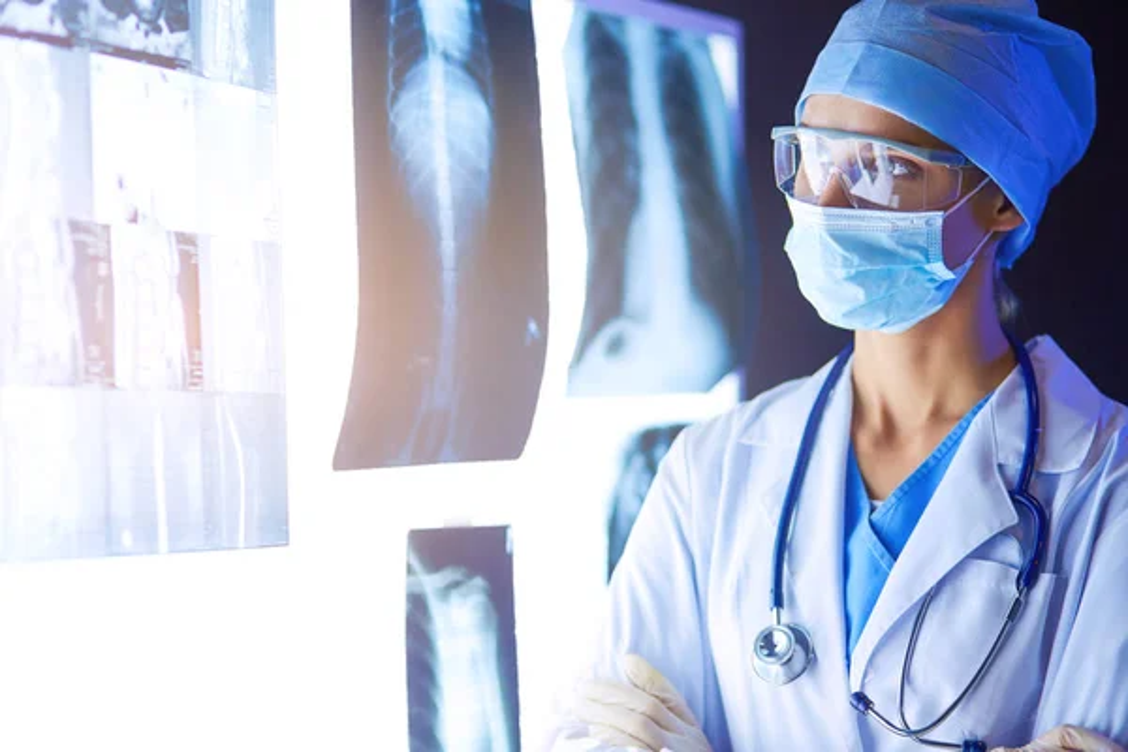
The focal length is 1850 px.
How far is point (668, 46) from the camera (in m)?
1.66
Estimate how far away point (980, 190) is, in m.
1.42
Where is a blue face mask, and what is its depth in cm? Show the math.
Position in the image: (873, 264)
Edge pixels: (784, 249), (965, 275)
Apparent span = √((965 − 784)² + (275 − 249)²) = 183 px
Actual span ≈ 13.7 cm
Distance from the camera = focal length × actual span / apparent span = 1850 × 13.7 / 183 = 138.5 cm
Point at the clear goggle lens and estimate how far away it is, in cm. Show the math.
Position in the image: (865, 172)
Edge pixels: (775, 158), (959, 185)
Apparent span = √((959 − 775)² + (185 − 158)²) = 186 px
Actual span ≈ 14.0 cm
Distance from the camera = focal length × actual span / apparent span = 1850 × 14.0 / 186 = 139.2 cm
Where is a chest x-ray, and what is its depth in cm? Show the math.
Position in the image: (653, 209)
Edge pixels: (642, 21), (664, 390)
Apparent span = √((664 − 642)² + (390 − 21)²) = 370 px
Actual span ≈ 32.9 cm
Distance from the camera = focal length × actual span / apparent span = 1850 × 32.9 / 370 = 164.5 cm
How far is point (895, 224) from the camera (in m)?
1.38
